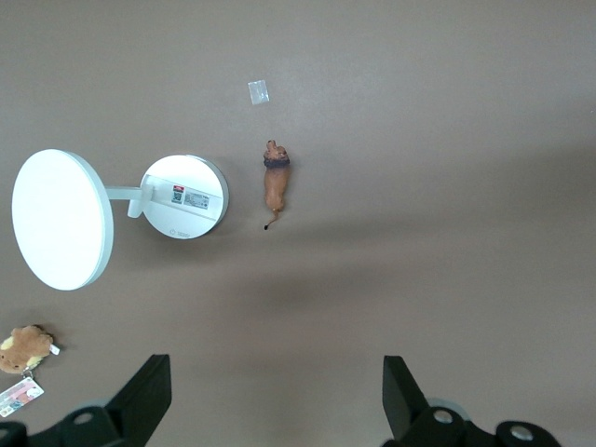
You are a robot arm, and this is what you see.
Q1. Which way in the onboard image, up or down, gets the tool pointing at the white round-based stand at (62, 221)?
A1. up

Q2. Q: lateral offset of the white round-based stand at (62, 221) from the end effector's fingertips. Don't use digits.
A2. eighteen centimetres left

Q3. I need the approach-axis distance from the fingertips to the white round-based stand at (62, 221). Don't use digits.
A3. thirteen centimetres

